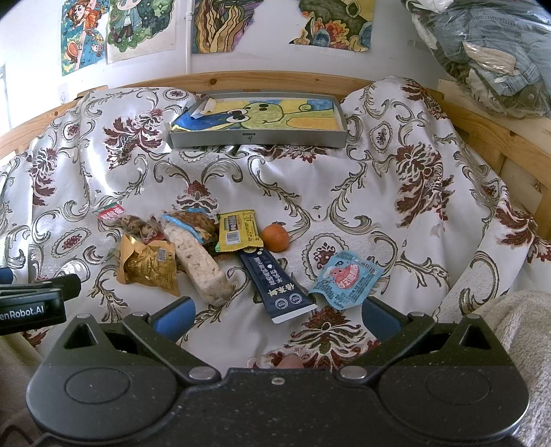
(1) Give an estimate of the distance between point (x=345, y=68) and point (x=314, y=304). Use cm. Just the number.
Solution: 70.0
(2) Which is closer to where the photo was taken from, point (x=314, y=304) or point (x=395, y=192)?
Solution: point (x=314, y=304)
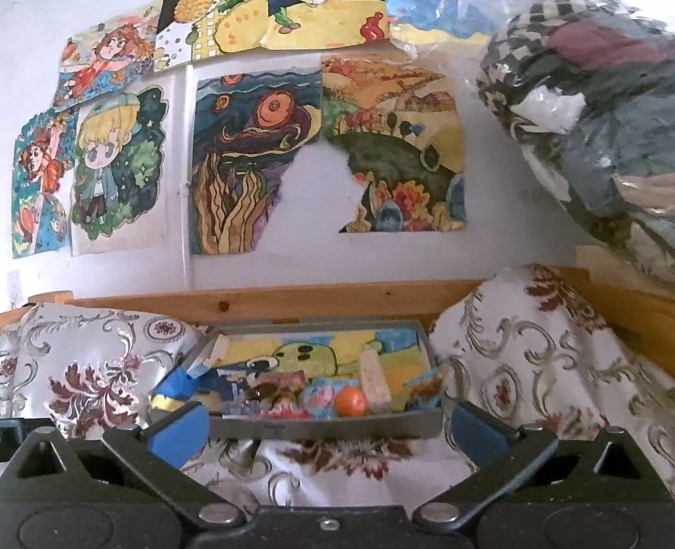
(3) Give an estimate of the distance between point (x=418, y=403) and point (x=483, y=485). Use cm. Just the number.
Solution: 34.3
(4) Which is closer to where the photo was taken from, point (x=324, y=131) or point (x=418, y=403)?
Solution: point (x=418, y=403)
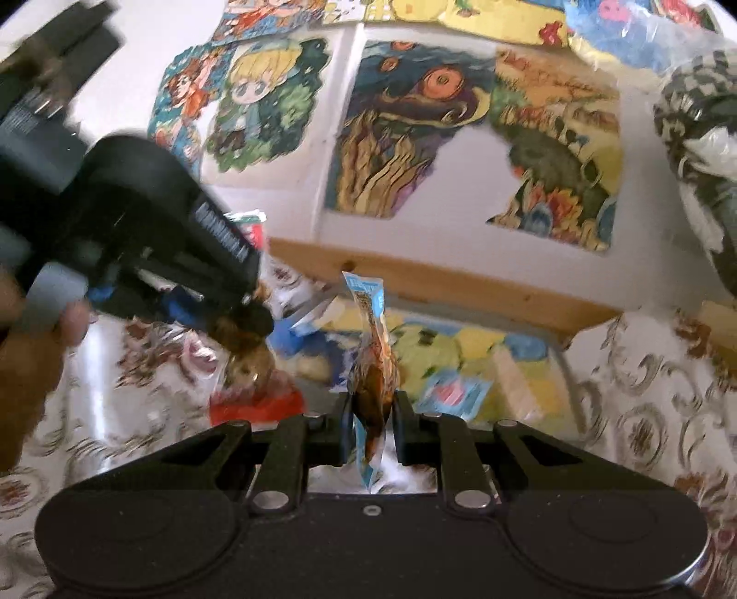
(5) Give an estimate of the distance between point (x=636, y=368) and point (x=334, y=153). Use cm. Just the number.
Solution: 58.7
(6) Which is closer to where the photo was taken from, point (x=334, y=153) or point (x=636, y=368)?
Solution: point (x=636, y=368)
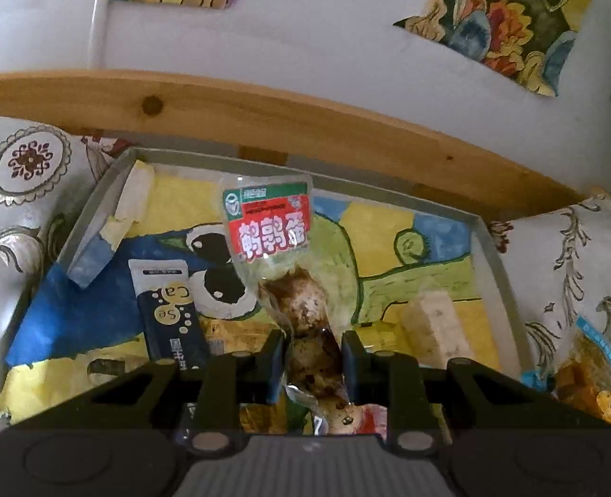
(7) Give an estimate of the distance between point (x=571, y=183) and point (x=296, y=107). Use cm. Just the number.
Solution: 44.7
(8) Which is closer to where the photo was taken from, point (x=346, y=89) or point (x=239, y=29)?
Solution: point (x=239, y=29)
